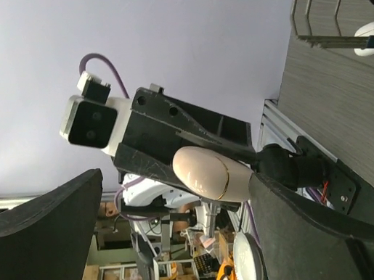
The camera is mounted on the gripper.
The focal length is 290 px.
Which side would I find the case at (207, 173) on relative to my fingers, left or right? Answer: Easy: right.
